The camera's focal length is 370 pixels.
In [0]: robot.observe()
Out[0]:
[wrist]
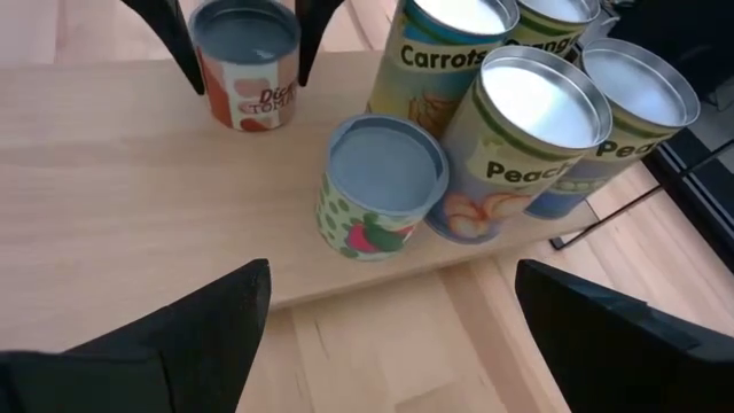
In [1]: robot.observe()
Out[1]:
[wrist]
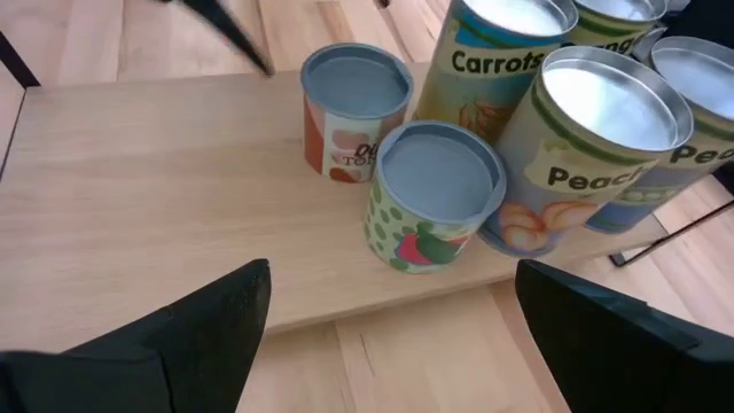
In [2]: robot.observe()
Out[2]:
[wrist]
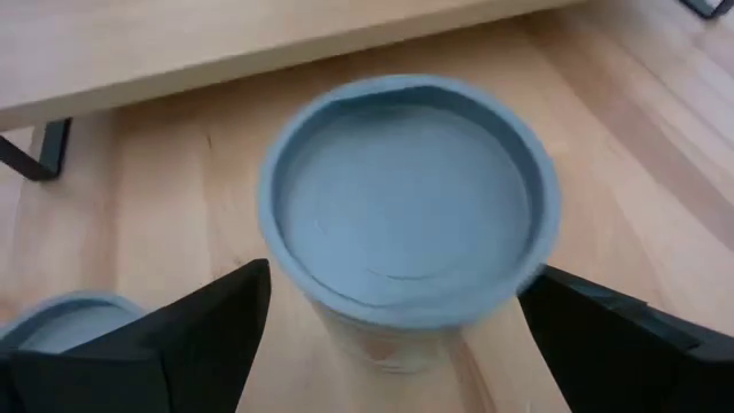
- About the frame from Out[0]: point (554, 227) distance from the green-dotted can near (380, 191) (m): 0.146
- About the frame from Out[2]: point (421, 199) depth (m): 0.087
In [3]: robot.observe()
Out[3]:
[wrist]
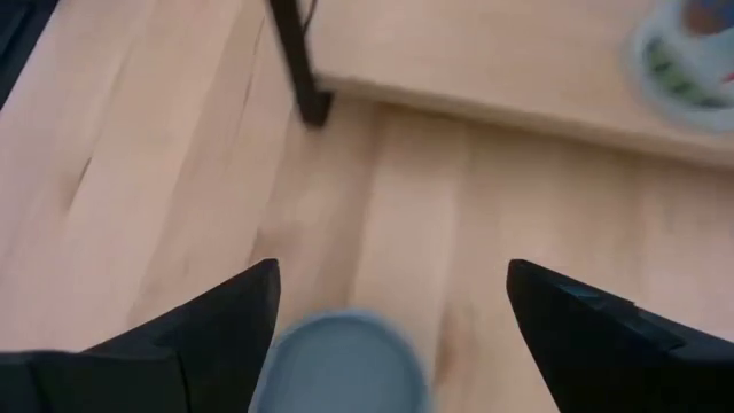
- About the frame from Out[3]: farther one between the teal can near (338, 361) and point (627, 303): teal can near (338, 361)
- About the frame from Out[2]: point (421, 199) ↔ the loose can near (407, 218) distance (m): 0.006
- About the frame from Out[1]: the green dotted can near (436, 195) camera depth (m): 0.177
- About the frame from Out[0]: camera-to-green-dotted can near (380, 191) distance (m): 0.184
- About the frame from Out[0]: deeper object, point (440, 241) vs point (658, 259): point (658, 259)
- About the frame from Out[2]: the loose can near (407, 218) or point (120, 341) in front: point (120, 341)
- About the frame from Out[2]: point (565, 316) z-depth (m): 0.085
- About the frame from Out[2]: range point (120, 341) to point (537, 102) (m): 0.205
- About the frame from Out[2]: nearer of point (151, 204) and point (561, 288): point (561, 288)
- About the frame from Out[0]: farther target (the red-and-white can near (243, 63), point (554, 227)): point (554, 227)
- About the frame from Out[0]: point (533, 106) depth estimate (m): 0.167
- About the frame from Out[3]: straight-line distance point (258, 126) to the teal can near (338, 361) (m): 0.120
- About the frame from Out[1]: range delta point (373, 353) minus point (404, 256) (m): 0.031
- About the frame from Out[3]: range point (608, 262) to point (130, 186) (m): 0.232
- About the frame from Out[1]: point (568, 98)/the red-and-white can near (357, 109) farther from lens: red-and-white can near (357, 109)
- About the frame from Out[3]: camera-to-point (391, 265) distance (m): 0.173
